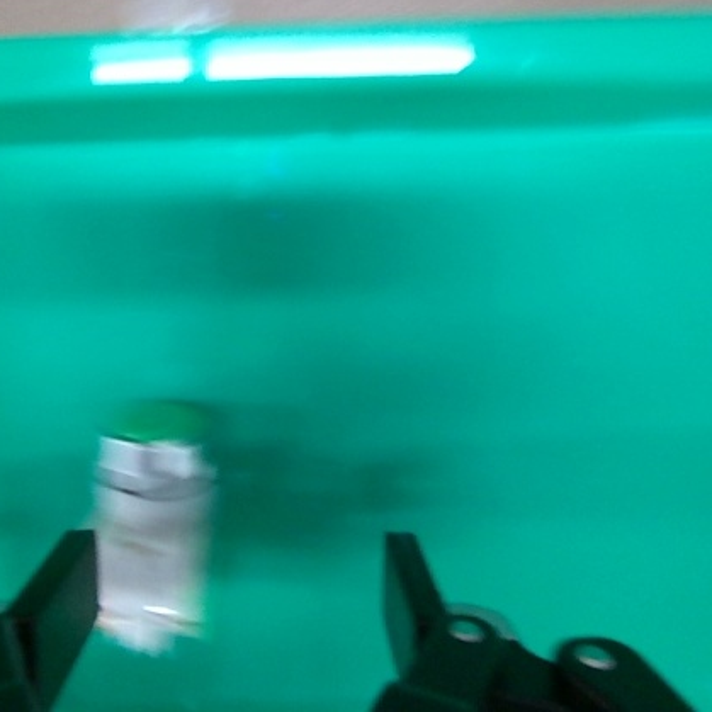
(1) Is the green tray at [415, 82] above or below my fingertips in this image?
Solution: above
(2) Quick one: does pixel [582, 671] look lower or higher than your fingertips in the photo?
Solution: lower
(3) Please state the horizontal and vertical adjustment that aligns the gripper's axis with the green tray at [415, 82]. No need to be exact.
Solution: right by 4 centimeters, then up by 12 centimeters
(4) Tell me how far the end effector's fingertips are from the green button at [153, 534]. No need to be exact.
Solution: 4 centimeters
